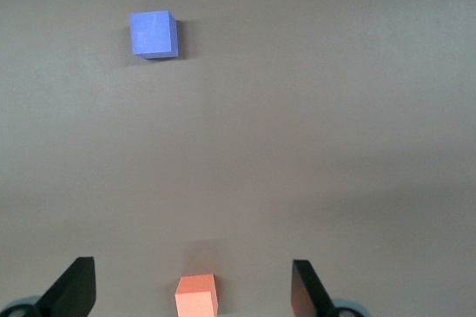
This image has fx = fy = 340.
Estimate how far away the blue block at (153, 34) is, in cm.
49.5
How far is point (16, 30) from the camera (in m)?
0.567
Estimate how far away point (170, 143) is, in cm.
58.0
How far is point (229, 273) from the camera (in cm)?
60.8
